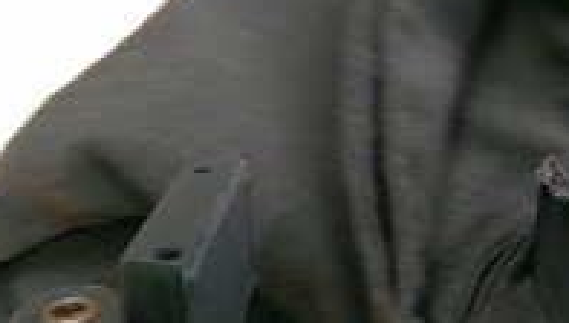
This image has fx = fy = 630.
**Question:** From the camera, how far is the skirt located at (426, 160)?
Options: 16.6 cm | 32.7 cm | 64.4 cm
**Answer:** 16.6 cm

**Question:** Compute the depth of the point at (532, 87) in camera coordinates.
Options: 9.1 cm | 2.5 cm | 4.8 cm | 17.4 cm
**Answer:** 17.4 cm

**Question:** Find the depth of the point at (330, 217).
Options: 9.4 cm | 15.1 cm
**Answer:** 15.1 cm

